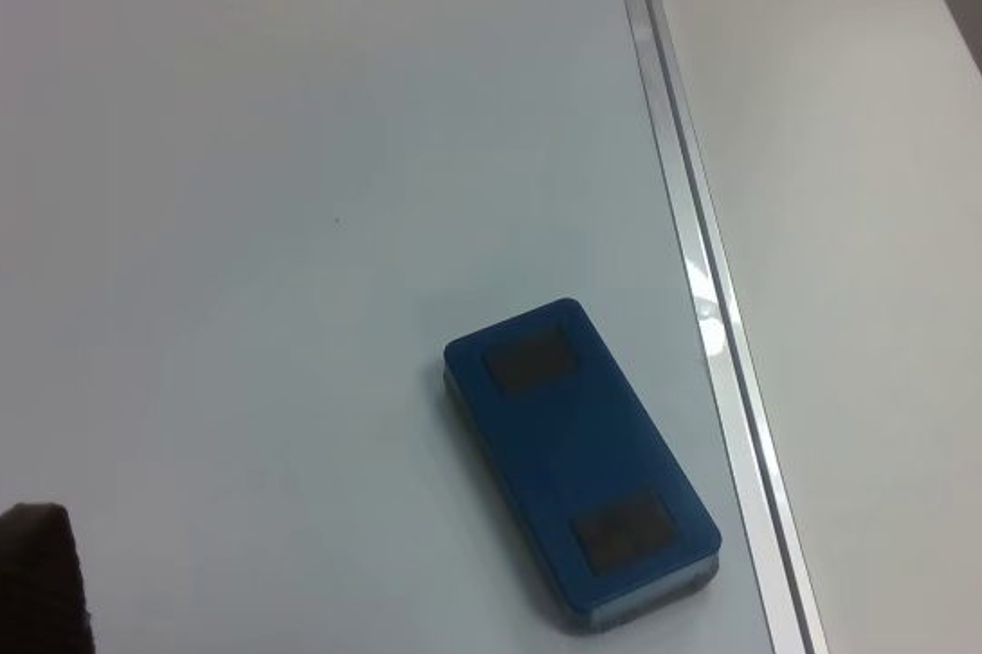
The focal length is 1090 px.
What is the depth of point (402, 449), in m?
0.399
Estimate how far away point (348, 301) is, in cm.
44.0
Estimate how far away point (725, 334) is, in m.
0.436
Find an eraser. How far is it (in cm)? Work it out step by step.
Location: (579, 462)
Endpoints: (509, 320), (657, 602)
Size in pixels = √((657 - 509)² + (602 - 320)²) = 318 px
Actual size ≈ 11.2 cm
Depth = focal length × actual size / size in pixels = 1090 × 11.2 / 318 = 38.4 cm
